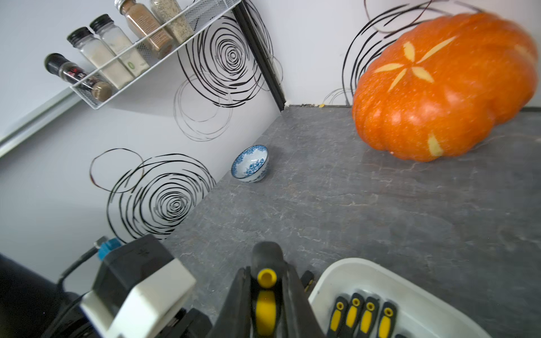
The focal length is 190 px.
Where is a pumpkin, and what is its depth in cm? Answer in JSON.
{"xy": [451, 81], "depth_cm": 25.0}
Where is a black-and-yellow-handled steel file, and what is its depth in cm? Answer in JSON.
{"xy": [341, 304], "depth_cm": 25.7}
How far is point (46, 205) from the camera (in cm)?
44.7
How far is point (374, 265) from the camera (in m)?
0.23
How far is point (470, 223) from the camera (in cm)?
25.7
